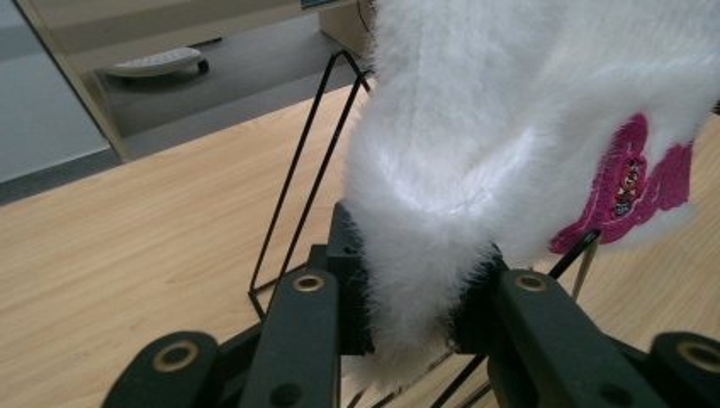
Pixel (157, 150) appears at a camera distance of 135cm.
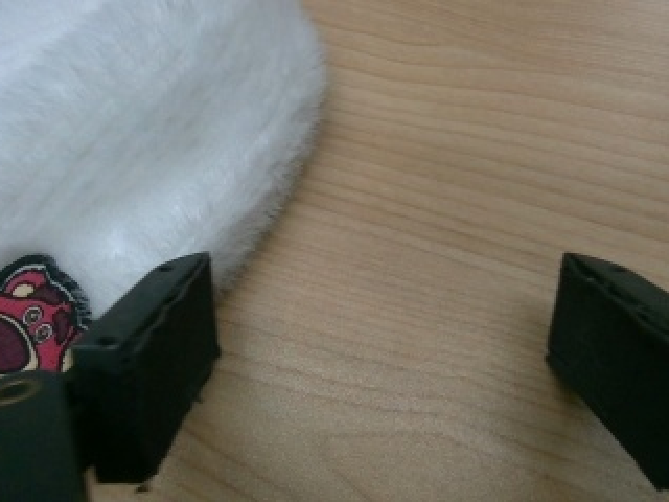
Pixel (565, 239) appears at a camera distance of 11cm.
